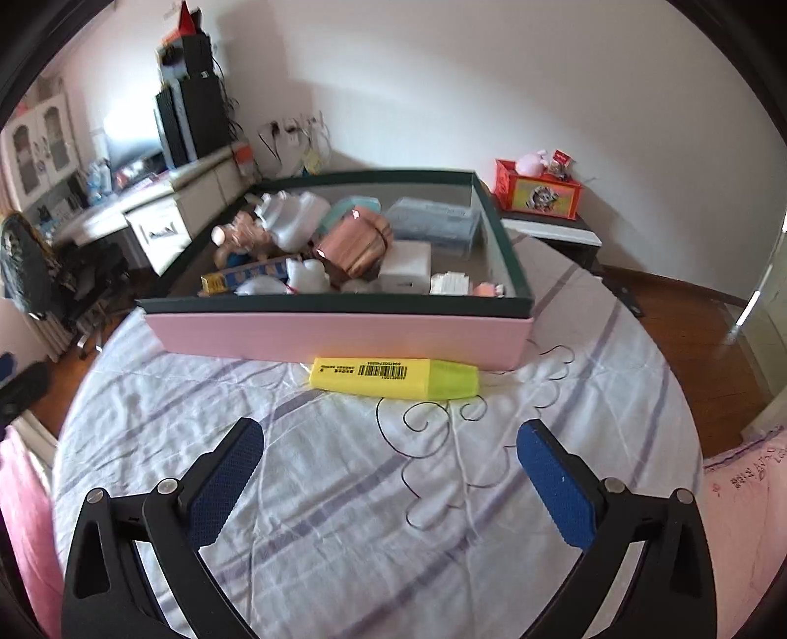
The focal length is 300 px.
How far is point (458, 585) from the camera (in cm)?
10.4
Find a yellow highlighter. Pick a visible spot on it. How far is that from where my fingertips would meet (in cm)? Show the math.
Where the fingertips would meet: at (389, 420), depth ≈ 12.9 cm
Yellow highlighter: at (424, 380), depth ≈ 17.1 cm
Ahead = object depth - fingertip depth = 17.1 - 12.9 = 4.2 cm
Right of the fingertips ≈ 2.0 cm
Down from the fingertips ≈ -1.2 cm
Total distance = √(ahead² + right² + down²) = √(4.2² + 2.0² + (-1.2)²) = 4.8 cm
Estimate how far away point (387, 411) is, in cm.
17.5
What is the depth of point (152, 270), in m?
1.650
